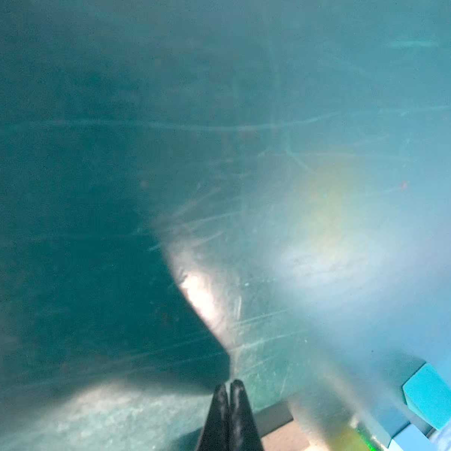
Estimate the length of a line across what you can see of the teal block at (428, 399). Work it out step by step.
Actual size ~ 3.4 cm
Edge pixels: (415, 413), (446, 383)
Size in the image = sqrt((446 - 415)**2 + (413 - 383)**2) = 43 px
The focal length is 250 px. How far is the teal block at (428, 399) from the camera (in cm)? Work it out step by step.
Distance from the camera = focal length * actual size / size in the image = 250 * 3.4 / 43 = 19.8 cm
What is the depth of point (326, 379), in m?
0.139
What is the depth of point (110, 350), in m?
0.071
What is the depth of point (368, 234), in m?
0.100
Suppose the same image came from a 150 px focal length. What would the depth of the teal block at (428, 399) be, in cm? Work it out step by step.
Distance from the camera = focal length * actual size / size in the image = 150 * 3.4 / 43 = 11.9 cm
